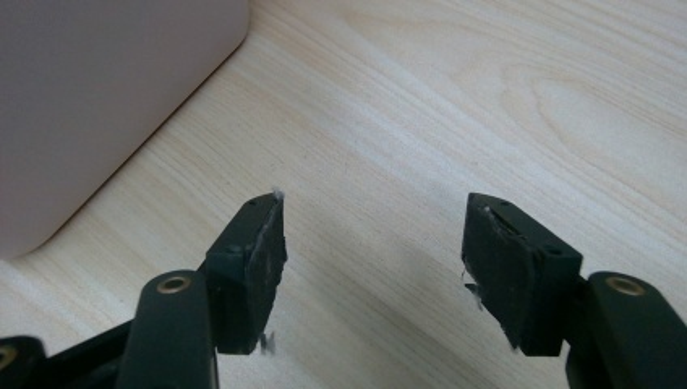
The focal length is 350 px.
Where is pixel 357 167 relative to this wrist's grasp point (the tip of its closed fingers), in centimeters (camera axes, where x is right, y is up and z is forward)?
(-0.3, 1.7, 2.6)

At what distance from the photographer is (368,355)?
4.63 inches

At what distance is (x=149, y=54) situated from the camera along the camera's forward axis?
122mm

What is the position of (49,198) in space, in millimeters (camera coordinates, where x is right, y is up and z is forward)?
(-103, -2, 122)

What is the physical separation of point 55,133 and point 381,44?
12.6 centimetres

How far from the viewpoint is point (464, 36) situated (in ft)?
0.508

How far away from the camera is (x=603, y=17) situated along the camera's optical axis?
154mm

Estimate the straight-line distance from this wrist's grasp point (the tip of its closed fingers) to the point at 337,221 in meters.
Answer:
0.023

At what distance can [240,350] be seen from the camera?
0.233 ft

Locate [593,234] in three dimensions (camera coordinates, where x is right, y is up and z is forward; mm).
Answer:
(91, -14, 126)

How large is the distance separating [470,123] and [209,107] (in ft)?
0.358

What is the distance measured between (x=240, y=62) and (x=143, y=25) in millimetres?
47

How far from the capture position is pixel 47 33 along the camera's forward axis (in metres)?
0.094

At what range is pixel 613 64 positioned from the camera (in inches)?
5.78

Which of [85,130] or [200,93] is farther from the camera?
[200,93]

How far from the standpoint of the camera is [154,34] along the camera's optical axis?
119 mm

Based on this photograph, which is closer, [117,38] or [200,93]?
[117,38]

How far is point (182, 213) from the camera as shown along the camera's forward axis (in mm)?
136

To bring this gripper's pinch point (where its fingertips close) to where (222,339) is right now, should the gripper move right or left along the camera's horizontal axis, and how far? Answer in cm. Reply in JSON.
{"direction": "left", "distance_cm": 3.3}

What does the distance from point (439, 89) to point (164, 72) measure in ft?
0.356

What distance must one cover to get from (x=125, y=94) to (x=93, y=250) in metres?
0.060

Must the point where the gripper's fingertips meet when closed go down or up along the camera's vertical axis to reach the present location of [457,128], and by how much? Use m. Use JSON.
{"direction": "up", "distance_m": 0.033}

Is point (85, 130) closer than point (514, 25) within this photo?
Yes

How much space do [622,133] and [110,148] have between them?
0.197 meters

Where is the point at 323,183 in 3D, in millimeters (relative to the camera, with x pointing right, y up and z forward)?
(-8, 4, 137)
